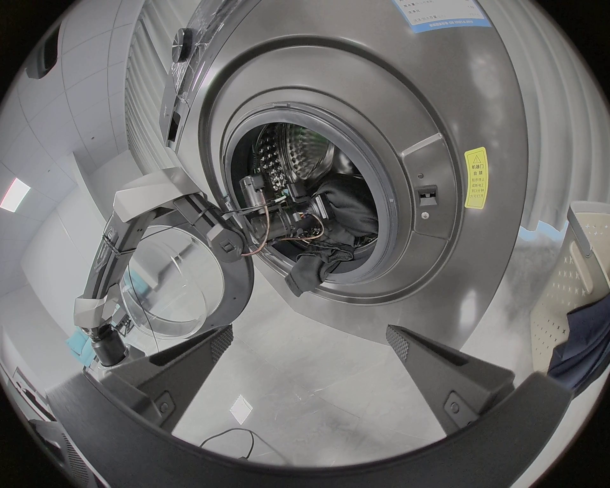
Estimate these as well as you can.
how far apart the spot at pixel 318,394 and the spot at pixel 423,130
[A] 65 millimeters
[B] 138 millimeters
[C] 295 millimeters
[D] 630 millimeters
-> [D]
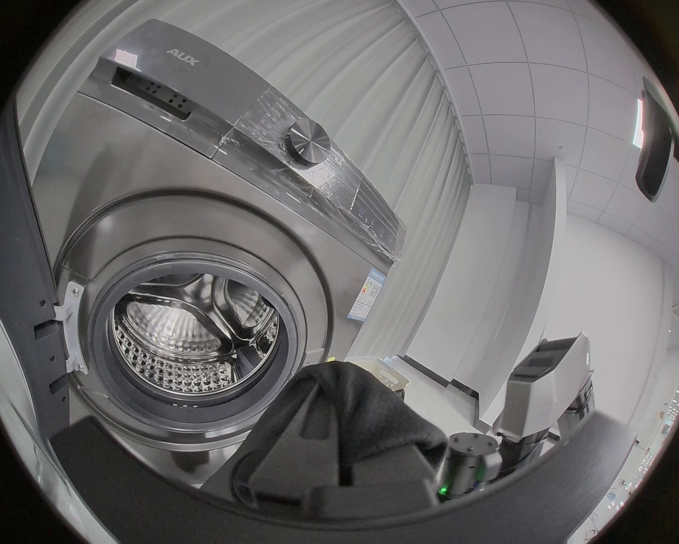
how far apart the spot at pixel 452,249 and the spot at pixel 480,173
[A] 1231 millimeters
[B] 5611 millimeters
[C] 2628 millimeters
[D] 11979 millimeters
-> [A]
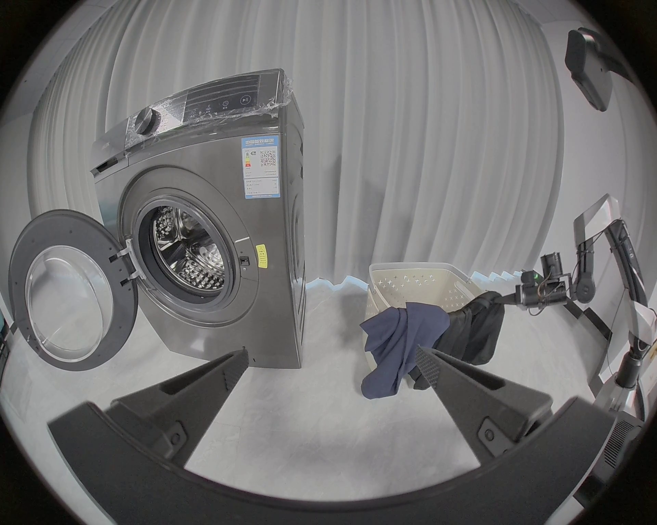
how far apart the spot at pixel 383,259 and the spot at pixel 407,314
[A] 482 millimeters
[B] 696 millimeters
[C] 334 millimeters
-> [B]
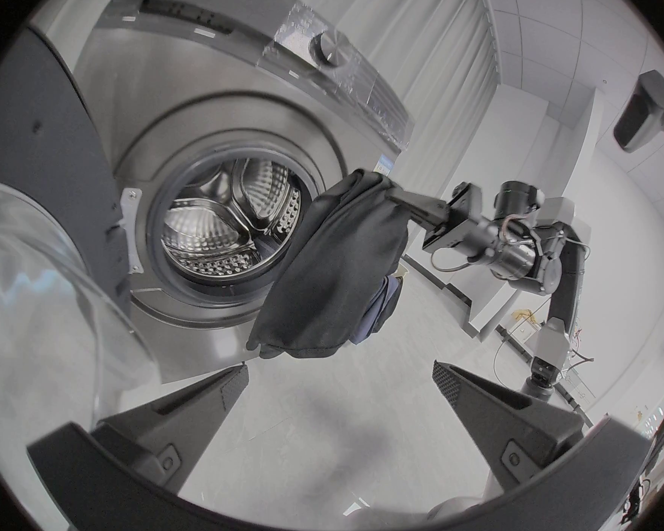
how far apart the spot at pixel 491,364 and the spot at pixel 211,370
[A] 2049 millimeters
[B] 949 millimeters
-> [A]
